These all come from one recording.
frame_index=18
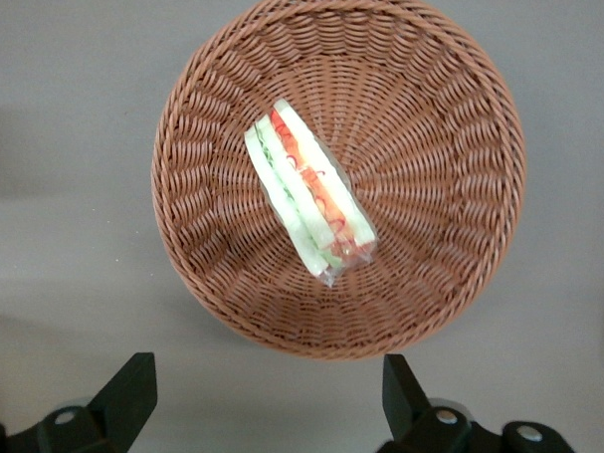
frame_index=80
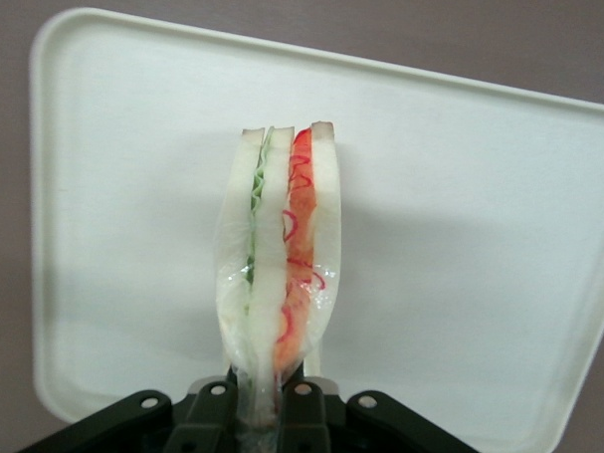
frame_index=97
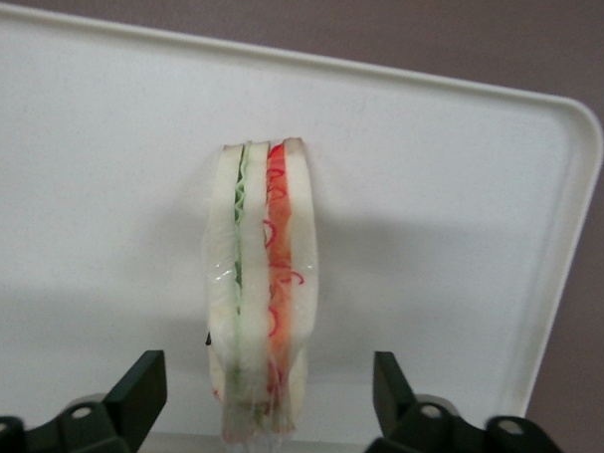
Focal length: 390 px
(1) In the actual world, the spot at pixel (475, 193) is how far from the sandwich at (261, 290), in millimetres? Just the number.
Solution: 149
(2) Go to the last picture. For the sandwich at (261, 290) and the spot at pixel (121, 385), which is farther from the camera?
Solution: sandwich at (261, 290)
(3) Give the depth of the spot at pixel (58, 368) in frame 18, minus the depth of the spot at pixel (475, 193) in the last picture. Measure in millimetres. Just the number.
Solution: 165
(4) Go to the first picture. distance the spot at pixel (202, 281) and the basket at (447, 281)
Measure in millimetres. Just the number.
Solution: 210
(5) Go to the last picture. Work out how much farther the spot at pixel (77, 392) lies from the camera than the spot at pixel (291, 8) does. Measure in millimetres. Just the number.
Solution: 36
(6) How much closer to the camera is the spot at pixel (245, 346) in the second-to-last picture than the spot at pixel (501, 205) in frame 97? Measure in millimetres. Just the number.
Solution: 109
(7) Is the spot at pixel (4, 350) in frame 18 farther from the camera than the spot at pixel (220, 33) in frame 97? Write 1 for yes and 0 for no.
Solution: 1
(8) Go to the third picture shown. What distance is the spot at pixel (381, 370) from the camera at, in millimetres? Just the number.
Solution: 130
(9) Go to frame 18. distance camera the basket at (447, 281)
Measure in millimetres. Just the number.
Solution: 331
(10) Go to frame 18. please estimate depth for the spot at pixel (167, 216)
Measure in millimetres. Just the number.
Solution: 307
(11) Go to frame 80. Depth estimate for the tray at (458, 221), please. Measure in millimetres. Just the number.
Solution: 251
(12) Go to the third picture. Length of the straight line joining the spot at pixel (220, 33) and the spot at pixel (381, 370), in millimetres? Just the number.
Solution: 182
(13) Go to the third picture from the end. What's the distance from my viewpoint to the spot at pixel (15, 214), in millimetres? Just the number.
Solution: 369
